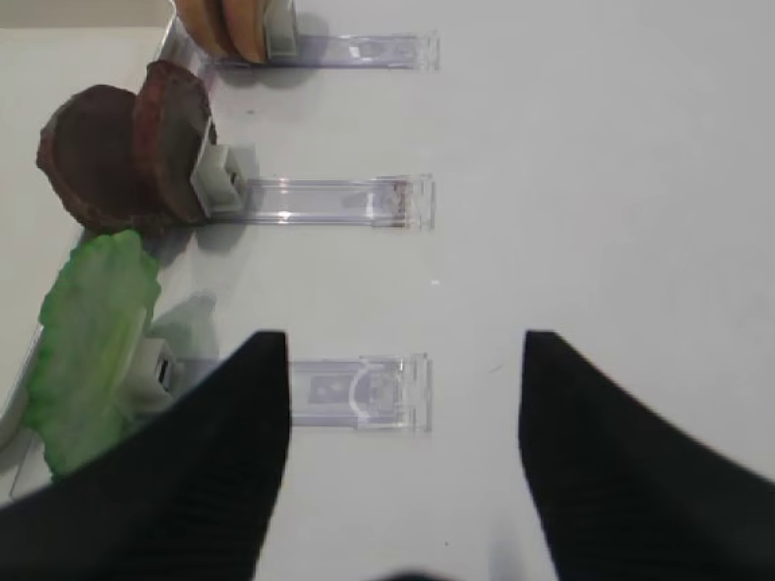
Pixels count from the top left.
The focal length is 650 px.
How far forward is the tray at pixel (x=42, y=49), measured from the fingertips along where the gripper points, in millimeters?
365 millimeters.
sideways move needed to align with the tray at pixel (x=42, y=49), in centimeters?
Left 24.6 centimeters.
